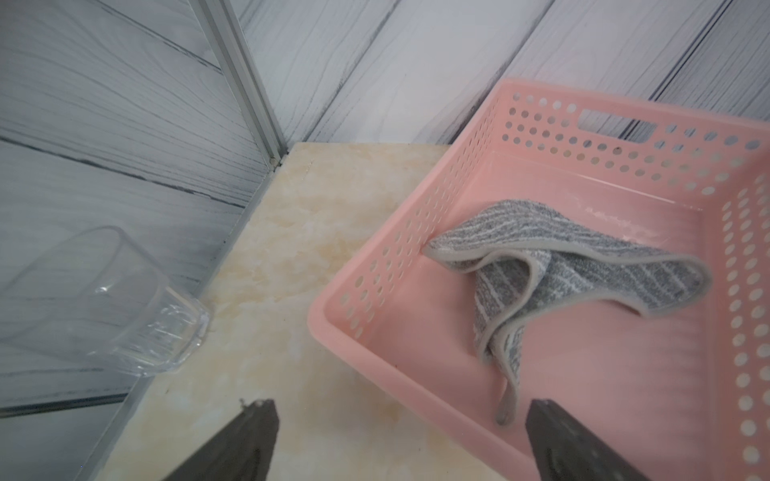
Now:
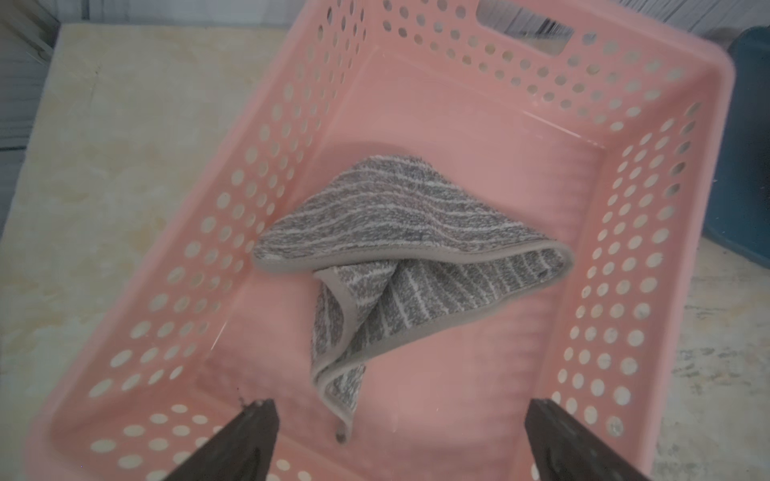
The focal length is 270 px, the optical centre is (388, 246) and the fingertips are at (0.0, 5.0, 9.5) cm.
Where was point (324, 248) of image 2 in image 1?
[487, 244]
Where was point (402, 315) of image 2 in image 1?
[569, 285]
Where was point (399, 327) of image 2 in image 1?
[570, 292]
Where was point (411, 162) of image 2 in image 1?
[540, 204]
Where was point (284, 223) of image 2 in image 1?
[447, 234]
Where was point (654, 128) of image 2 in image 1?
[747, 184]
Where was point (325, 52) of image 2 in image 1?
[473, 147]
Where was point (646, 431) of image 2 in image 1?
out of view
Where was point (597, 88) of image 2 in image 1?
[684, 162]
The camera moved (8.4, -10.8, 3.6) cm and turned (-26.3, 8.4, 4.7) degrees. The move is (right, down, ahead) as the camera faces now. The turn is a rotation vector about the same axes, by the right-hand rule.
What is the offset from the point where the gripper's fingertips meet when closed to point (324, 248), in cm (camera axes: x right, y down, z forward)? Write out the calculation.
Match in image 1: (487, 244)
Lens distortion: small
With the camera's turn undone = (487, 244) rotated by (26.3, -8.4, -4.7) degrees = (447, 106)
Parallax in y = 106 − 248 = -142 px
Pixels from centre = 106 − 246 = -140 px
Depth = (focal length × move down − pixels from centre × move ahead) ÷ parallax = (270 × (-10.8) − (-140) × 3.6) ÷ (-142) = (-2916 − (-504)) ÷ (-142) = -2412 ÷ (-142) = 17.0 cm
Right of the camera = (x − centre x) × depth ÷ focal length = (324 − 388) × 17.0 ÷ 270 = -4.0 cm
Down from the camera = (y − centre y) × depth ÷ focal length = (248 − 246) × 17.0 ÷ 270 = 0.1 cm
Offset = (right, down, depth) − fingertips = (-4.0, 0.1, 17.0) − (0.0, 5.0, 9.5) = (-4.0, -4.9, 7.5) cm
Between the fingers? no
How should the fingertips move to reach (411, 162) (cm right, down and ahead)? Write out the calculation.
Match in image 1: (540, 204)
Lens distortion: small
With the camera's turn undone = (540, 204) rotated by (26.3, -8.4, -4.7) degrees = (507, 52)
Parallax in y = 52 − 162 = -110 px
Pixels from centre = 52 − 246 = -194 px
Depth = (focal length × move down − pixels from centre × move ahead) ÷ parallax = (270 × (-10.8) − (-194) × 3.6) ÷ (-110) = (-2916 − (-698.4)) ÷ (-110) = -2217.6 ÷ (-110) = 20.2 cm
Right of the camera ≈ 1.7 cm
Down from the camera ≈ -5.8 cm
Offset = (right, down, depth) − fingertips = (1.7, -5.8, 20.2) − (0.0, 5.0, 9.5) = (1.7, -10.8, 10.7) cm
Between the fingers? no
